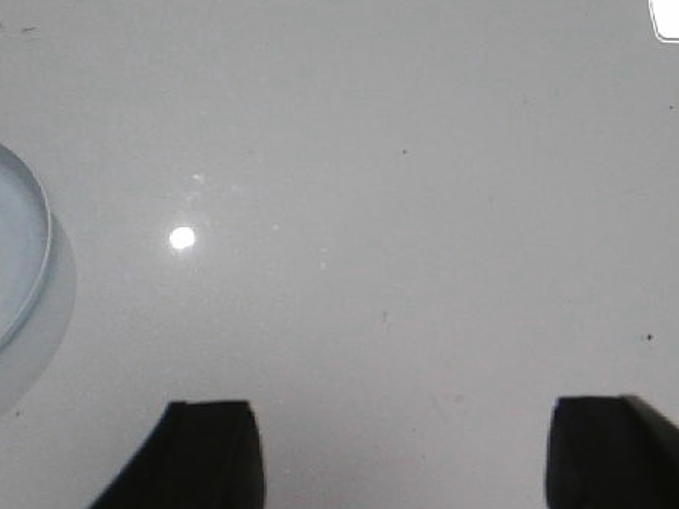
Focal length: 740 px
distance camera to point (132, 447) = 39.0 centimeters
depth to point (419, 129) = 48.5 centimeters
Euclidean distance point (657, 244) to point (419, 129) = 16.5 centimeters
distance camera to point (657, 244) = 44.0 centimeters
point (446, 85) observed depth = 50.3 centimeters
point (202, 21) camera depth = 53.4 centimeters
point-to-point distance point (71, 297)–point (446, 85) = 27.2 centimeters
